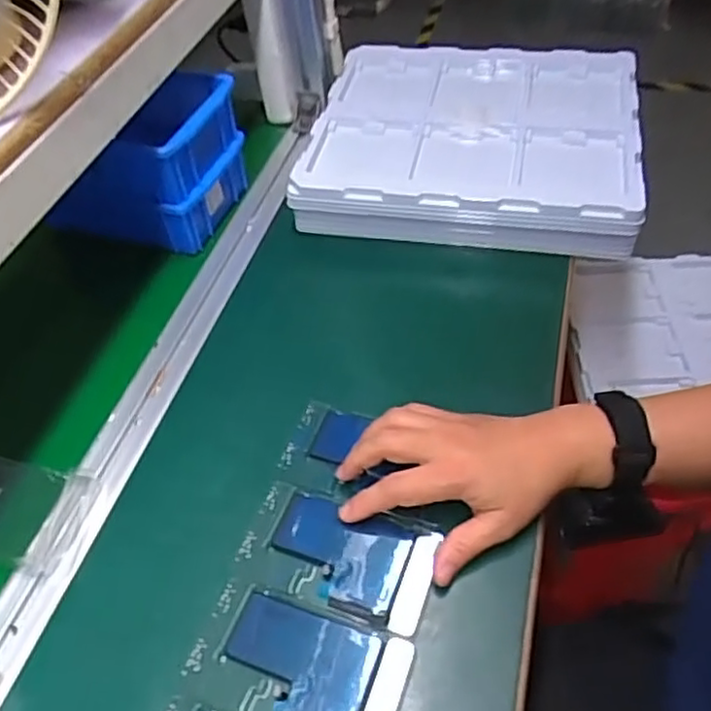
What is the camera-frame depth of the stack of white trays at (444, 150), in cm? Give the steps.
Edge pixels: (290, 174), (646, 188)
Actual span parallel to the image plane ≈ 37.7 cm
Apparent span = √((646 - 290)² + (188 - 174)²) = 356 px
Focal length ≈ 690 px
Distance from the camera = focal length × actual span / apparent span = 690 × 37.7 / 356 = 73.1 cm
